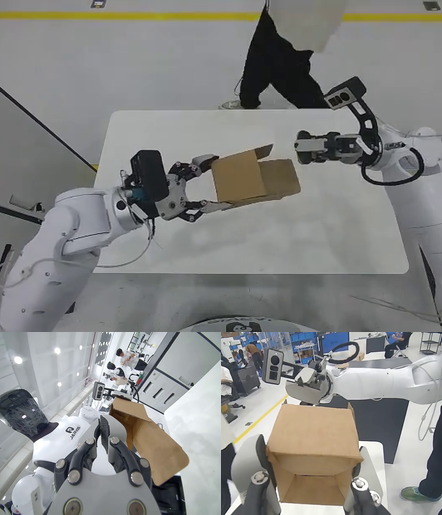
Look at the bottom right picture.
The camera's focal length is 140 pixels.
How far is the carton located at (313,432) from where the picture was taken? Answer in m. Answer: Relative to the camera, the carton located at (313,432) sits at a depth of 0.121 m.
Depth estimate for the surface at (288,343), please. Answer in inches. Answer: Relative to the camera, the surface at (288,343) sits at a depth of 206.8 in.
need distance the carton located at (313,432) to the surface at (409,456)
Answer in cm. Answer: Between the carton located at (313,432) and the surface at (409,456), the distance is 172.1 cm.
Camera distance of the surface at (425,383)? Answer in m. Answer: The camera sees the surface at (425,383) at a depth of 0.405 m.
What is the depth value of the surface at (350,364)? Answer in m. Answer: The camera sees the surface at (350,364) at a depth of 1.327 m.
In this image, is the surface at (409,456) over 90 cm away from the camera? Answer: Yes.
